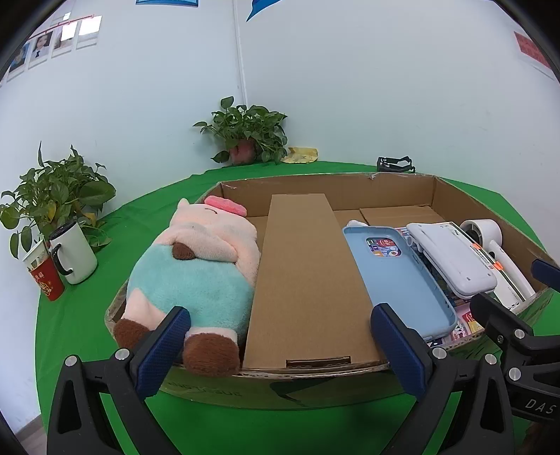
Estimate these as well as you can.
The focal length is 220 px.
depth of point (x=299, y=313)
about 13.2 cm
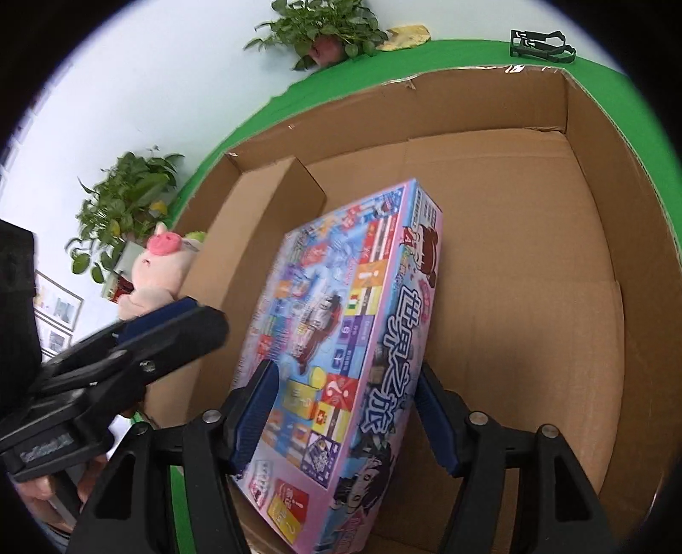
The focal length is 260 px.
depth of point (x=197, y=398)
about 14.6 cm
